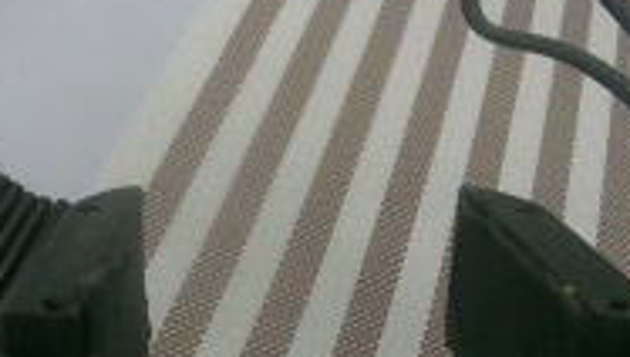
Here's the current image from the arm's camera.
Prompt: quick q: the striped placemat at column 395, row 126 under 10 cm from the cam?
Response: no

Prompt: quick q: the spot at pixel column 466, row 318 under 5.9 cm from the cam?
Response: no

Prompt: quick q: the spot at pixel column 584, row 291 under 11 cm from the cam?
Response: yes

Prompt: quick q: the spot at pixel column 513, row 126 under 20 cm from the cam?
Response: no

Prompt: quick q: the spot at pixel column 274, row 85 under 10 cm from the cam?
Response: no

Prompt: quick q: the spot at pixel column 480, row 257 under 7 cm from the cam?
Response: no

